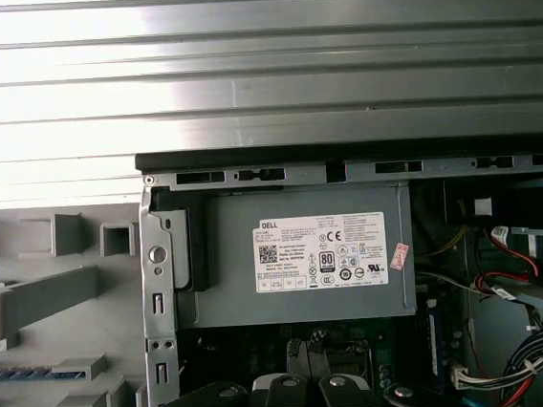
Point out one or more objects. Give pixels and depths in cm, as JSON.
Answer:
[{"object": "small pink sticker", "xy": [399, 255], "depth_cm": 21.9}, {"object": "grey power supply", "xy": [228, 290], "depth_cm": 22.0}]

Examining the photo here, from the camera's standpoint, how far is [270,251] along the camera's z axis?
0.221 m

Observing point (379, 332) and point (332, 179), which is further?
point (379, 332)

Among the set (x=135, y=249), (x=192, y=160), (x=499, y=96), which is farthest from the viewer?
(x=499, y=96)

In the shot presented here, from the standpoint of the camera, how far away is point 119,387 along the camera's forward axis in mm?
346

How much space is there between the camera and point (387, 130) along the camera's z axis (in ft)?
1.239

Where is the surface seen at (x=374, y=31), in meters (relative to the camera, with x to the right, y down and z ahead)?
(0.104, -0.175, 0.382)

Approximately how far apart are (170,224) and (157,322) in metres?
0.054

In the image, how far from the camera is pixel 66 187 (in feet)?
1.258

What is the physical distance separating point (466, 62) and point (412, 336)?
10.96 inches

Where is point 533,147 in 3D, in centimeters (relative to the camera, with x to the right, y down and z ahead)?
(15.0, -3.2, 21.1)

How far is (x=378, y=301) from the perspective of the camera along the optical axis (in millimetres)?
219

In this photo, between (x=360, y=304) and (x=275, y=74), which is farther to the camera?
(x=275, y=74)

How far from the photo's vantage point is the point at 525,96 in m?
0.375

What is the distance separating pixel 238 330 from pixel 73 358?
0.165 metres

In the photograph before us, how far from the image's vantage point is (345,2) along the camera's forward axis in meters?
0.384

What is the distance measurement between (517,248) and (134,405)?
1.206 feet

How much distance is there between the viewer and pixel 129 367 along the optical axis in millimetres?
369
